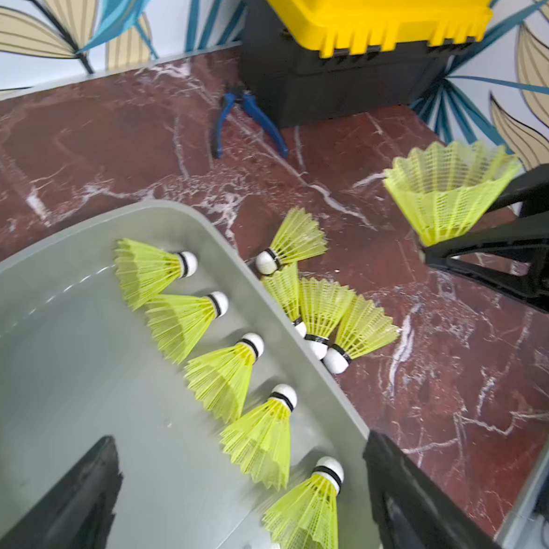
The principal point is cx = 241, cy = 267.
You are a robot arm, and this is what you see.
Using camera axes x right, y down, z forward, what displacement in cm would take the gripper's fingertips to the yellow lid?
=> 13.0, -32.3, 27.1
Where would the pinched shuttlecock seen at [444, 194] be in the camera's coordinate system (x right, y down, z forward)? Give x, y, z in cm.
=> 12.4, -4.3, 19.2
